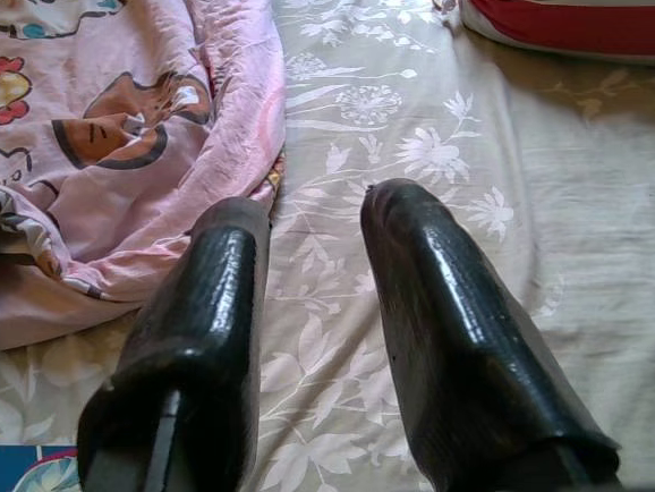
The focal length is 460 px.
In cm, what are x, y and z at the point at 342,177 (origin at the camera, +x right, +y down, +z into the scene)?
(1.6, -7.5, 50.4)

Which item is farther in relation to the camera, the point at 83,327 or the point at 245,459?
the point at 83,327

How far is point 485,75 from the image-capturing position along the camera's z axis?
63.0 centimetres

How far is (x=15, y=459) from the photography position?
306 millimetres

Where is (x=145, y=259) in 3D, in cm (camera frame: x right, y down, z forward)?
(-15.1, 1.1, 37.2)

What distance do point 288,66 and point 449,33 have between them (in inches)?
10.09

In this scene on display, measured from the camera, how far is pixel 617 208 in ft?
1.642

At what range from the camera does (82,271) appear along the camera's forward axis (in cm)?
35.7

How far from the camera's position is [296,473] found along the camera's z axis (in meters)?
0.327

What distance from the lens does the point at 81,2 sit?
0.643 meters

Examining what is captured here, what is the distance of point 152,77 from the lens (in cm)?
54.2

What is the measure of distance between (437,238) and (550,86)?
0.656m

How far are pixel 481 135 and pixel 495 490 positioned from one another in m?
0.540

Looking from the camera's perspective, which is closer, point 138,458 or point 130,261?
point 138,458

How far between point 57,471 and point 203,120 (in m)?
0.342

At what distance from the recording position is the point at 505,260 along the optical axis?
1.470 ft

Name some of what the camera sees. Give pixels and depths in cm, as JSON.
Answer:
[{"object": "bare floral sheet", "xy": [495, 210], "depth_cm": 48.8}]

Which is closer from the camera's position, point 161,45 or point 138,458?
point 138,458
